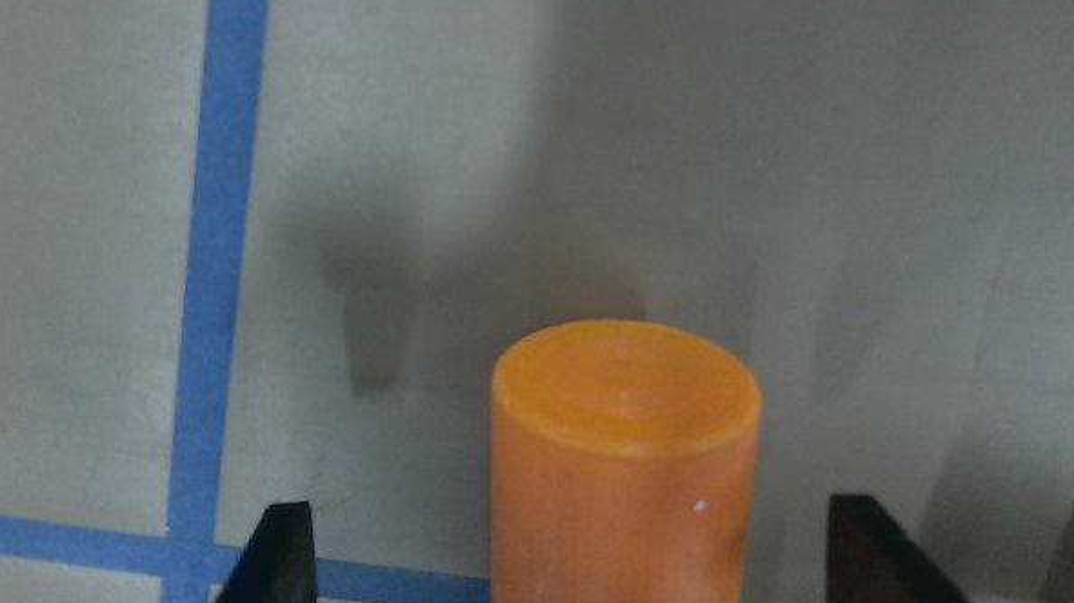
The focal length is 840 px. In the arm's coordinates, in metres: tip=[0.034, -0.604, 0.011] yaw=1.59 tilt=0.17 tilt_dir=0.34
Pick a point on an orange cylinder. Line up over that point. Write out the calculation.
Orange cylinder: at (624, 420)
Spot straight below the gripper: (562, 517)
Gap right in the picture ≈ 0.009 m
Gap up in the picture ≈ 0.030 m
Picture right, in the arm's axes = (cos(yaw), sin(yaw)) = (cos(1.59), sin(1.59)) = (-0.019, 1.000)
Picture up, in the arm's axes = (-sin(yaw), cos(yaw)) = (-1.000, -0.019)
Move = gap right × picture right + gap up × picture up = 0.009 × (-0.019, 1.000) + 0.030 × (-1.000, -0.019) = (-0.030, 0.008) m
Goal = tip + move = (0.034, -0.604) + (-0.030, 0.008) = (0.004, -0.596) m
Distance to move = √((-0.030)² + 0.008²) = 0.031 m
Lined up before moving (within 0.02 m)? 0.031 ≥ 0.02, so no
